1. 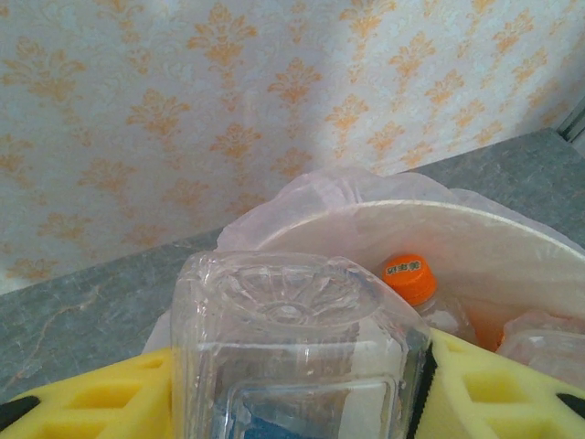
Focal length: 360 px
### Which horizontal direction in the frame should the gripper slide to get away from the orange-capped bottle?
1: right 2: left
2

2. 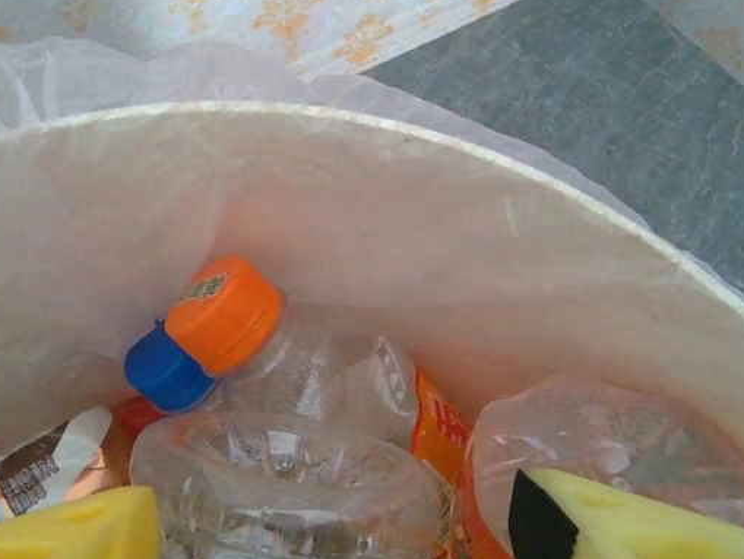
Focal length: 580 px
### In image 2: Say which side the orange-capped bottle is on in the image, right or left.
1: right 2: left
2

